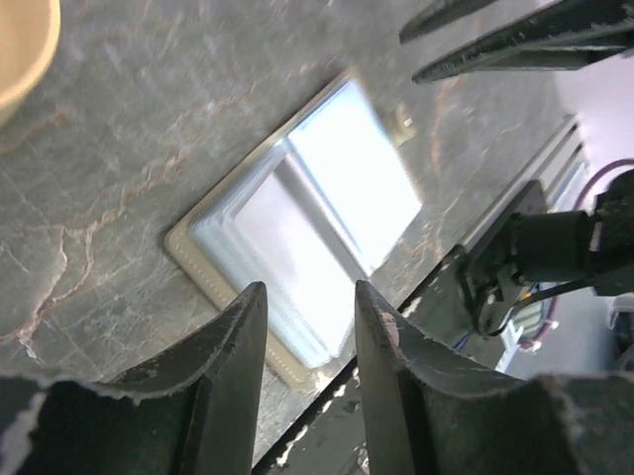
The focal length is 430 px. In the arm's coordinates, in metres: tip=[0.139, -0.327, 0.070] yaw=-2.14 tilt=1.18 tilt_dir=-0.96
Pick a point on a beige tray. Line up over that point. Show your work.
Beige tray: at (0, 34)
Going straight down, the gripper lands at: (218, 295)
Offset right in the picture ≈ -0.089 m
Offset up in the picture ≈ 0.083 m
Picture right, in the arm's axes = (cos(yaw), sin(yaw)) = (cos(-2.14), sin(-2.14)) = (-0.539, -0.842)
Picture up, in the arm's axes = (-sin(yaw), cos(yaw)) = (0.842, -0.539)
Move = offset right * picture right + offset up * picture up = -0.089 * (-0.539, -0.842) + 0.083 * (0.842, -0.539) = (0.118, 0.030) m
Target = tip + move = (0.139, -0.327) + (0.118, 0.030) = (0.257, -0.297) m
Distance to move = sqrt(0.118^2 + 0.030^2) = 0.122 m
Lined up before the move (within 0.02 m)? 0.122 >= 0.02, so no
